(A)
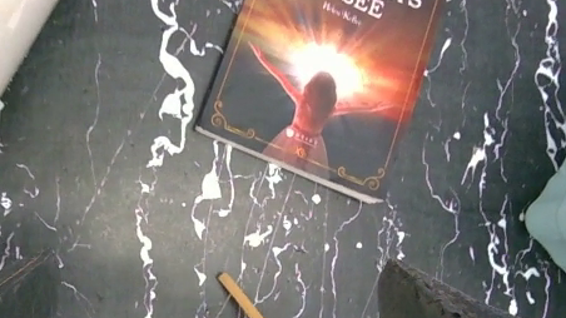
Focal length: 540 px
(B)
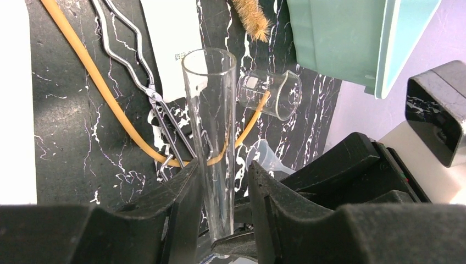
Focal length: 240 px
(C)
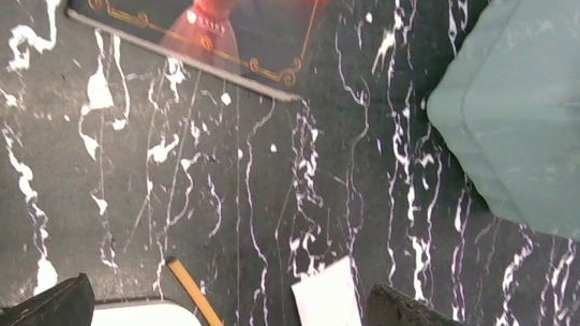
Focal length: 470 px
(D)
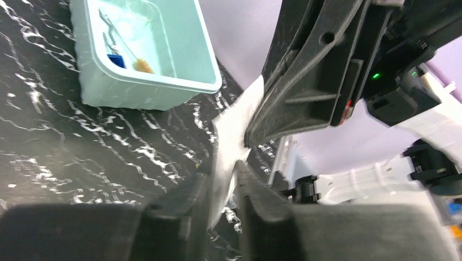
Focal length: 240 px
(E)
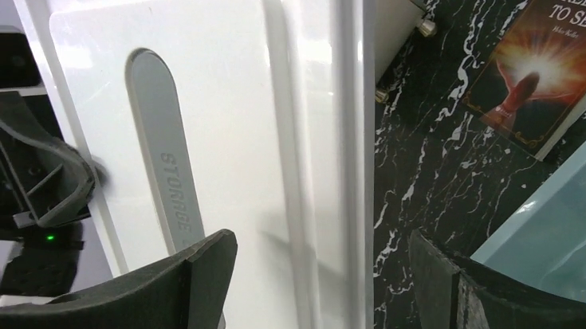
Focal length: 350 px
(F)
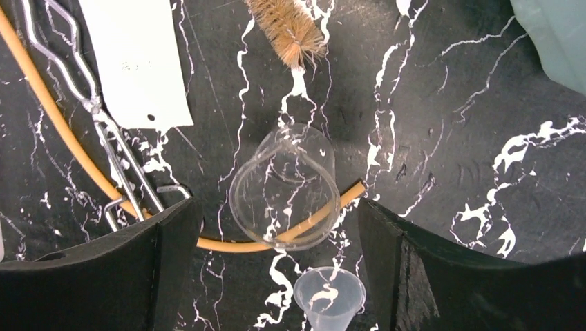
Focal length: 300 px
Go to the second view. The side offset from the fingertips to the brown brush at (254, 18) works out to 3.2 centimeters right.
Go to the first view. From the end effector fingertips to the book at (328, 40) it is 29.3 centimeters.
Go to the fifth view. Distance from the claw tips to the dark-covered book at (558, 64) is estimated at 36.9 centimeters.
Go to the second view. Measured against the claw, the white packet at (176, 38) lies left.
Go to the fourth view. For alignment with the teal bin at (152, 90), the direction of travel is left.
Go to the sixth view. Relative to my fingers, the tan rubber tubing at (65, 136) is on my left.
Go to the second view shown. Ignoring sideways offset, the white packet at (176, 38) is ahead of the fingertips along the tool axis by 13.4 centimeters.
